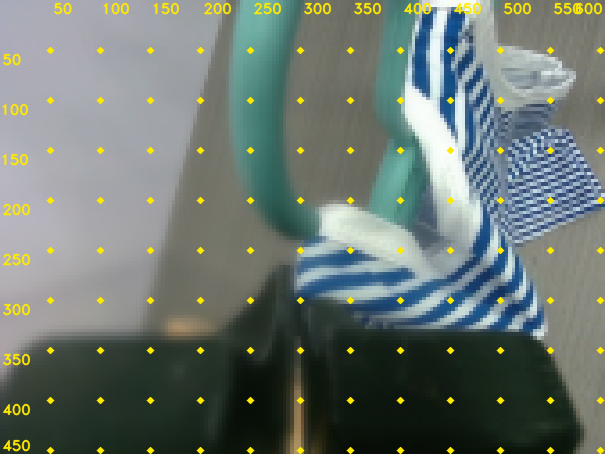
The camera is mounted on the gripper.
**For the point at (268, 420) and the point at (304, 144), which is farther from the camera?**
point at (304, 144)

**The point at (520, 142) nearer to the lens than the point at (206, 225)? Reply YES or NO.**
YES

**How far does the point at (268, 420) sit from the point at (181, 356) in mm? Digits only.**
34

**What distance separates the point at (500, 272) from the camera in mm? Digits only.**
134

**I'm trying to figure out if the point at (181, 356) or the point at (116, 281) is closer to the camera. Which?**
point at (181, 356)

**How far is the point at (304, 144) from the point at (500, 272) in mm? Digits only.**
470

